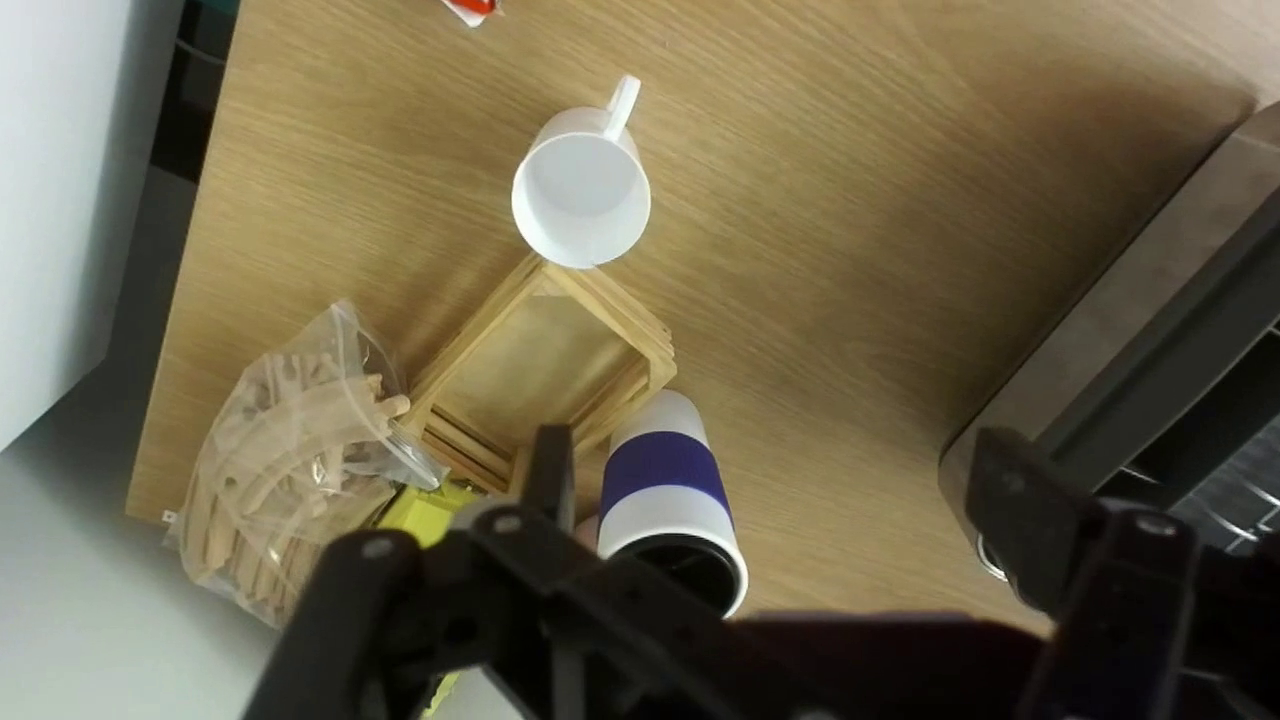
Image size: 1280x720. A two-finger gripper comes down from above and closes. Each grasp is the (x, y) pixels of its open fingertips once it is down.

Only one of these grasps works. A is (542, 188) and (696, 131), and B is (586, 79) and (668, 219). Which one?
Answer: B

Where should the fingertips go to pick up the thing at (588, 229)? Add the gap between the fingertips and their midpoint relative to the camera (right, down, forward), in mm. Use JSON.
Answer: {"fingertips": [[548, 105], [643, 241]], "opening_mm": 90, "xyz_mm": [-23, -102, 401]}

